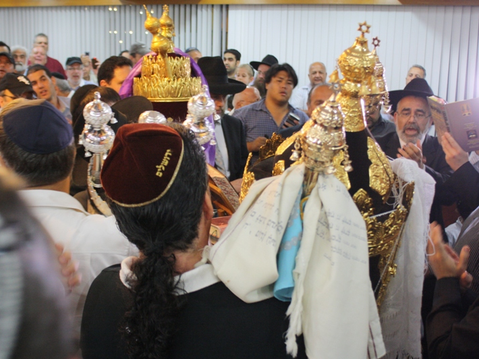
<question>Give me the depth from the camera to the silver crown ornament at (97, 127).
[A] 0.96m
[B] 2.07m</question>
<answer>[B]</answer>
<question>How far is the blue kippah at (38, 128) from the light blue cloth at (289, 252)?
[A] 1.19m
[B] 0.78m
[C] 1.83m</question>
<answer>[B]</answer>
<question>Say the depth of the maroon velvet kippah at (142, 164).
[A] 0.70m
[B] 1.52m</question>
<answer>[B]</answer>
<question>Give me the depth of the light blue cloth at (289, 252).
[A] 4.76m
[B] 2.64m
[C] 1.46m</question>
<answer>[C]</answer>
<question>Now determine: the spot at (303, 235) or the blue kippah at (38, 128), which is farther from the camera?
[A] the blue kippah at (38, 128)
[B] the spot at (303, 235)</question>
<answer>[A]</answer>
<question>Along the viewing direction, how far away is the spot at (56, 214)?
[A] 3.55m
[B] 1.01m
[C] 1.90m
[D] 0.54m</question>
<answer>[C]</answer>
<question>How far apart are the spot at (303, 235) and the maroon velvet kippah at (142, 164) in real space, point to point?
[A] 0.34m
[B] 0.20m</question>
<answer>[A]</answer>
